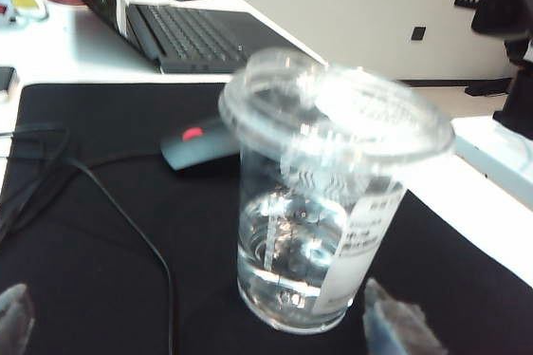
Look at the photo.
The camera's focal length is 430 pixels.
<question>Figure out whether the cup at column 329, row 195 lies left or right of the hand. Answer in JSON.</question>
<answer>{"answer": "right"}</answer>
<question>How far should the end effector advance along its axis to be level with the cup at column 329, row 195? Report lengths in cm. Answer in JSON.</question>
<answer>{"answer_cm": 6.0}</answer>
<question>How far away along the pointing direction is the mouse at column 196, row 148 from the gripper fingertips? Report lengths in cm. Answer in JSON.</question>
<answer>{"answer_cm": 20.1}</answer>
